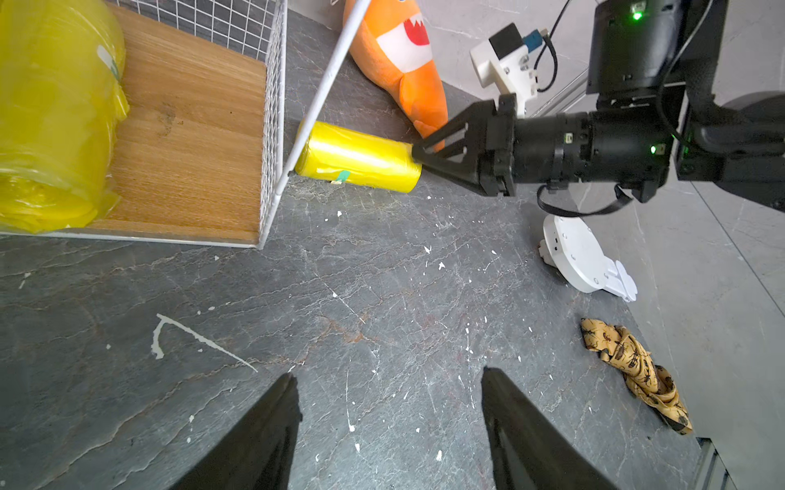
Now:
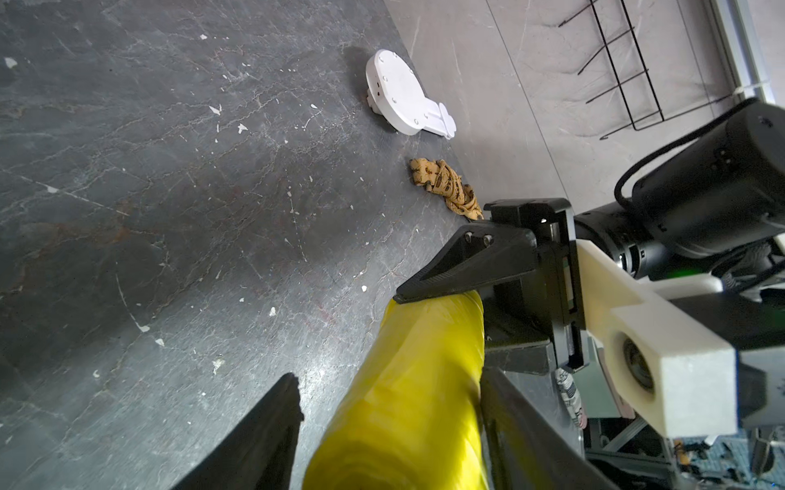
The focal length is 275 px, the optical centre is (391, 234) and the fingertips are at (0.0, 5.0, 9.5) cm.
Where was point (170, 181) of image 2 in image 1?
[392, 301]
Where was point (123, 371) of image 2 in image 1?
[331, 464]
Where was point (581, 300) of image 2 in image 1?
out of view
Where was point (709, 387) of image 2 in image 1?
out of view
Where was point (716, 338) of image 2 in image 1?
out of view
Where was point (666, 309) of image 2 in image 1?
out of view
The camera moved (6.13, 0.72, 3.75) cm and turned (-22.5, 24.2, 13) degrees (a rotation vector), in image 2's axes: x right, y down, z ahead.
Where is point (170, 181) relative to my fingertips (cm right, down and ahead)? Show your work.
Match in image 1: (392, 301)
Lens distortion: small
Without the rotation = (392, 301) rotated by (22.5, -24.2, -13) degrees = (273, 204)
Disparity in x = 273 - 170 = 103 px
Pixels from centre = 273 - 391 = -118 px
Depth = (focal length * move right - pixels from centre * move ahead) / disparity = (275 * 6.13 - (-118) * 3.75) / 103 = (1685.75 - (-442.5)) / 103 = 2128.25 / 103 = 20.7 cm
Right of the camera ~ -16.7 cm
Down from the camera ~ -3.7 cm
Offset = (right, down, depth) - fingertips = (-16.7, -3.7, 20.7) - (0.0, 5.0, 9.5) = (-16.7, -8.7, 11.2) cm
Between the fingers? no
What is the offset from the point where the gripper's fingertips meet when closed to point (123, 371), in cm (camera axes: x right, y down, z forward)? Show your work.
Match in image 1: (331, 464)
Lens distortion: small
Without the rotation = (331, 464) rotated by (22.5, -24.2, -13) degrees = (261, 357)
Disparity in x = 261 - 123 = 138 px
Pixels from centre = 261 - 391 = -130 px
Depth = (focal length * move right - pixels from centre * move ahead) / disparity = (275 * 6.13 - (-130) * 3.75) / 138 = (1685.75 - (-487.5)) / 138 = 2173.25 / 138 = 15.7 cm
Right of the camera ~ -15.4 cm
Down from the camera ~ 7.4 cm
Offset = (right, down, depth) - fingertips = (-15.4, 7.4, 15.7) - (0.0, 5.0, 9.5) = (-15.4, 2.4, 6.2) cm
Between the fingers? no
